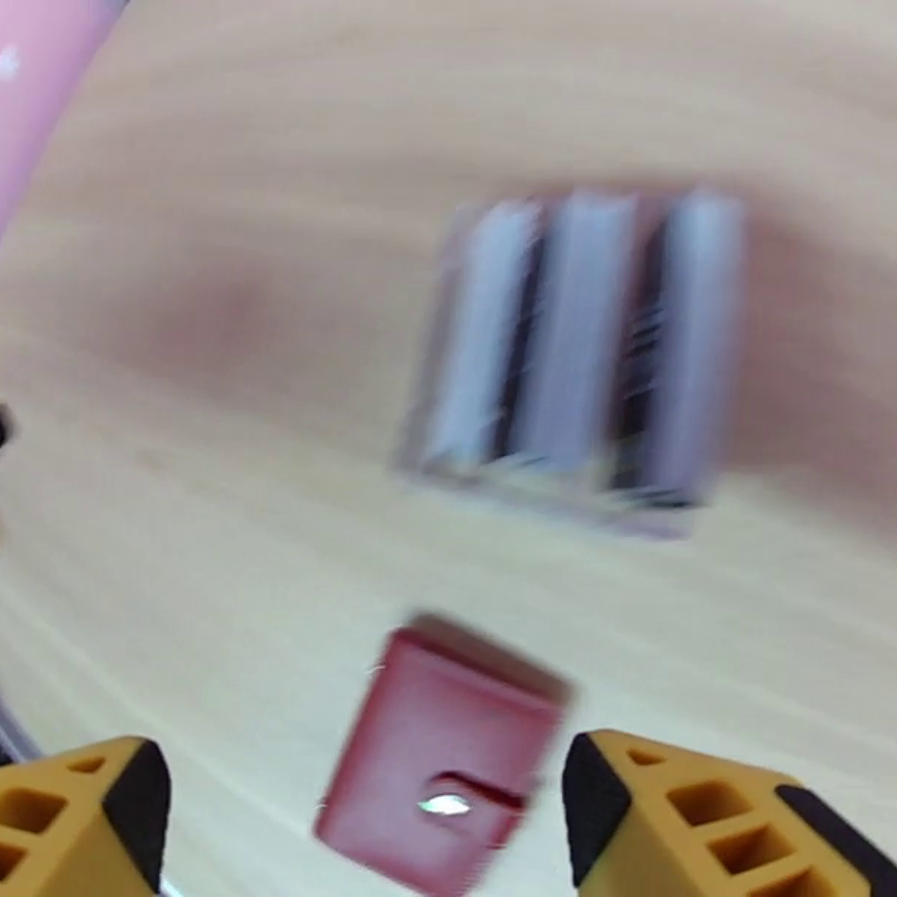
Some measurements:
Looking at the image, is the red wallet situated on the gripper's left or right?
right
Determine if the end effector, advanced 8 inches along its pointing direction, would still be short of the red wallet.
no
